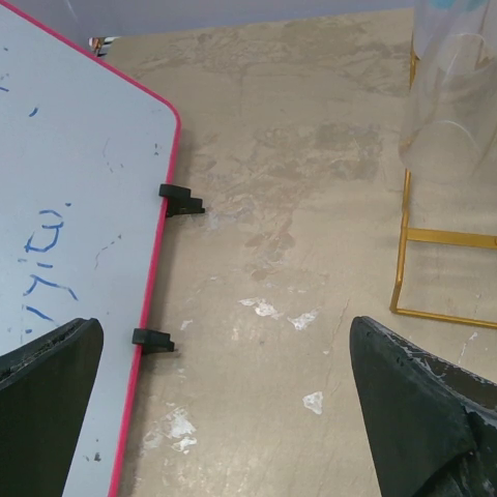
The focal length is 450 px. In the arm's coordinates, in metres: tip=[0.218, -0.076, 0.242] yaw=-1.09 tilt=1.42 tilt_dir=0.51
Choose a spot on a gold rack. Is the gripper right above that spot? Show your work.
Gold rack: at (442, 237)
Where the gripper would land: (290, 451)
Error right in the picture ≈ 0.134 m
Error up in the picture ≈ 0.144 m
Picture right, in the arm's axes = (cos(yaw), sin(yaw)) = (cos(-1.09), sin(-1.09)) = (0.462, -0.887)
Picture up, in the arm's axes = (-sin(yaw), cos(yaw)) = (0.887, 0.462)
Move = error right × picture right + error up × picture up = 0.134 × (0.462, -0.887) + 0.144 × (0.887, 0.462) = (0.190, -0.052) m
New position = tip + move = (0.218, -0.076) + (0.190, -0.052) = (0.408, -0.128) m
Distance to move = √(0.190² + (-0.052)²) = 0.197 m
Lined up (within 0.02 m)? 0.197 ≥ 0.02, so no
